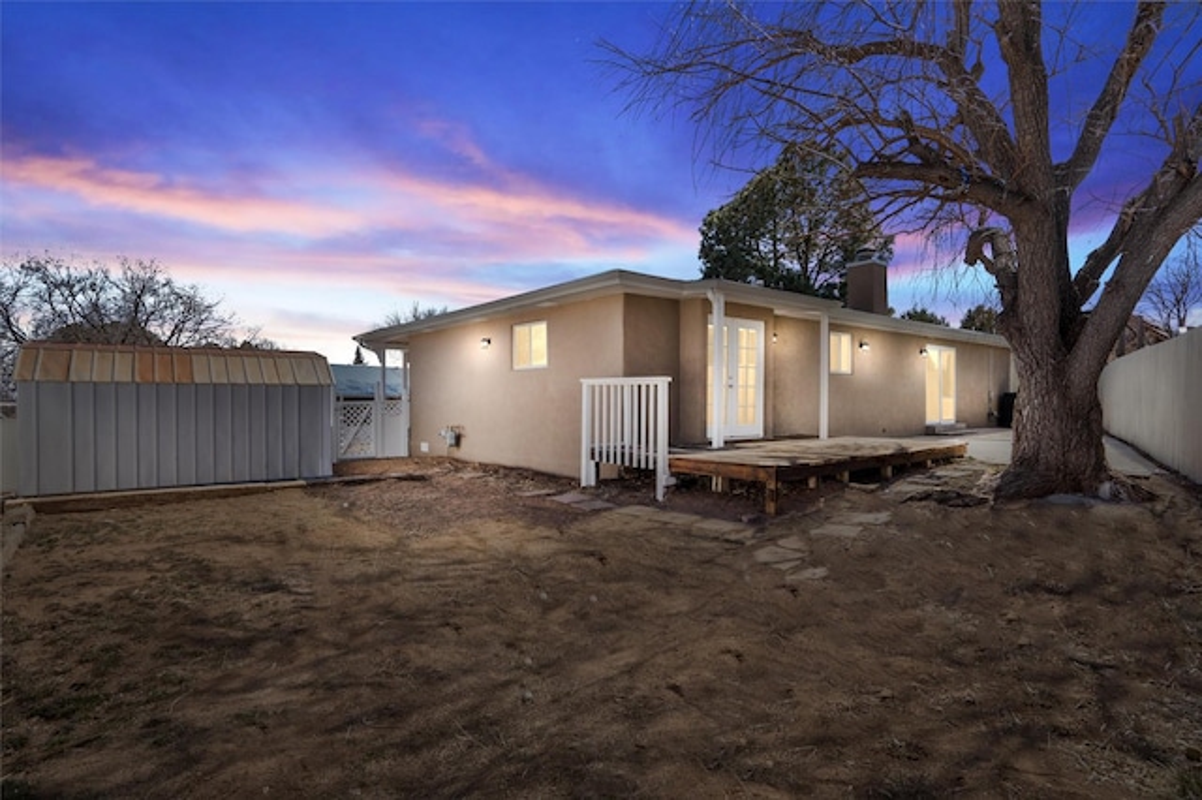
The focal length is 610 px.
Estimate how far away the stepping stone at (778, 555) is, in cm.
463.1
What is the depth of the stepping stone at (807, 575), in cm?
414.8
